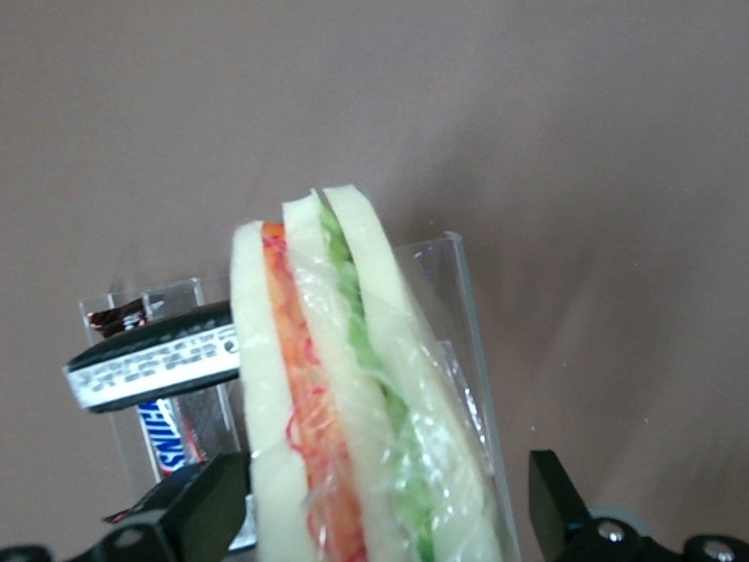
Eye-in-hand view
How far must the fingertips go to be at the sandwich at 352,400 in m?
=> Close to 0.042m.
